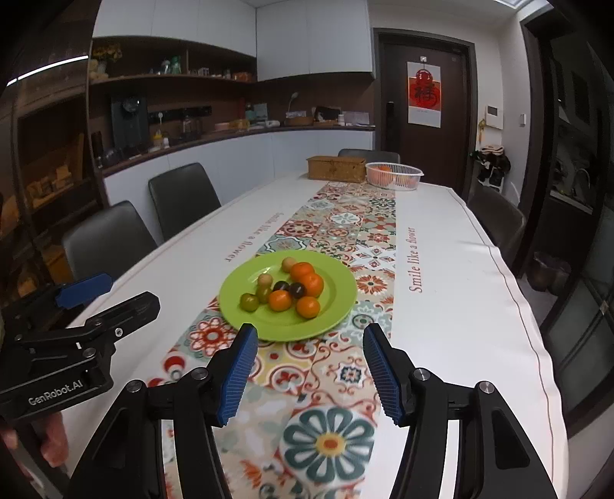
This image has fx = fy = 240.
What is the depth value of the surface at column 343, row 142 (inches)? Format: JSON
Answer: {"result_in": 70.7}
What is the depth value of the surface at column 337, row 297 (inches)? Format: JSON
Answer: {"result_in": 14.2}
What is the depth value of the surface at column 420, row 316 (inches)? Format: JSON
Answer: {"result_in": 13.2}
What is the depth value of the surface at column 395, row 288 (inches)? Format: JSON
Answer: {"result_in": 15.5}
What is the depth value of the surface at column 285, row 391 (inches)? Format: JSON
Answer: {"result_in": 9.7}
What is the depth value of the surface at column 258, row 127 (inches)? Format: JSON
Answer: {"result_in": 76.6}
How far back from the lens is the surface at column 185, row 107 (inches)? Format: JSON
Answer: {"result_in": 53.3}
